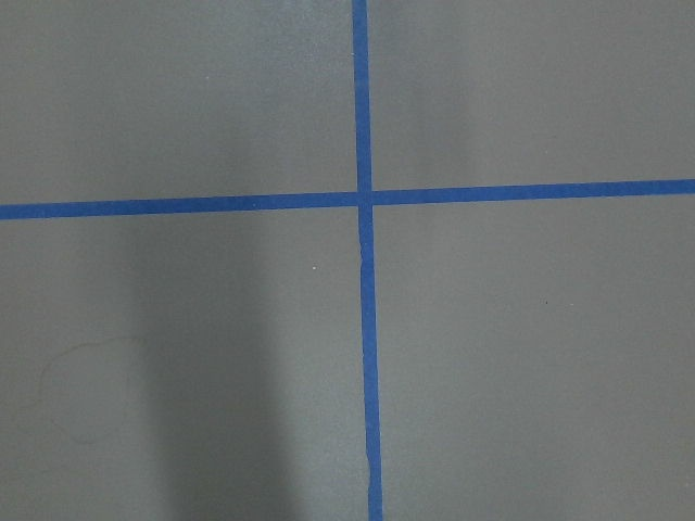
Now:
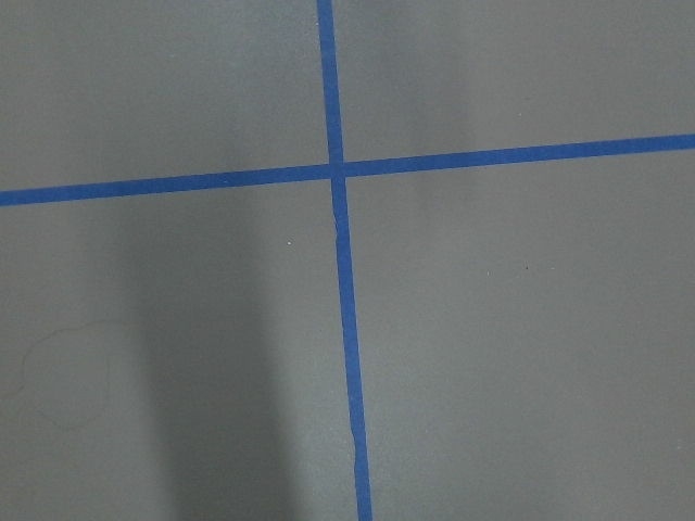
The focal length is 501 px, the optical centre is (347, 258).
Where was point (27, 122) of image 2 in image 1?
[58, 136]
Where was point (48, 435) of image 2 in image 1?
[63, 449]
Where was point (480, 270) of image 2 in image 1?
[501, 303]
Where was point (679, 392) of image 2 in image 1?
[689, 429]
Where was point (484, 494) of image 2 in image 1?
out of view
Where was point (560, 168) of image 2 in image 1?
[584, 206]
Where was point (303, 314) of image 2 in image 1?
[324, 338]
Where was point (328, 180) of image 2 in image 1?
[355, 207]
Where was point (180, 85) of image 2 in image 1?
[214, 107]
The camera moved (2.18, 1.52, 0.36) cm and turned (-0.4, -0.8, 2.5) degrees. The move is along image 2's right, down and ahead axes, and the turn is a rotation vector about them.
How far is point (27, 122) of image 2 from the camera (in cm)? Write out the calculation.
In image 1: (58, 136)
Lens distortion: small
With the camera's turn undone = (58, 136) rotated by (0.4, 0.8, -2.5) degrees = (62, 146)
Disparity in x = 62 - 27 = 35 px
Pixels from centre = 62 - 347 = -285 px
Depth = (focal length · move right - pixels from centre · move ahead) / disparity = (501 · 2.18 - (-285) · 0.36) / 35 = (1092.18 - (-102.6)) / 35 = 1194.78 / 35 = 34.1 cm
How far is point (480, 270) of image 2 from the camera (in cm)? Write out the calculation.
In image 1: (501, 303)
Lens distortion: small
With the camera's turn undone = (501, 303) rotated by (0.4, 0.8, -2.5) degrees = (510, 293)
Disparity in x = 510 - 480 = 30 px
Pixels from centre = 510 - 347 = 163 px
Depth = (focal length · move right - pixels from centre · move ahead) / disparity = (501 · 2.18 - 163 · 0.36) / 30 = (1092.18 - 58.68) / 30 = 1033.5 / 30 = 34.5 cm
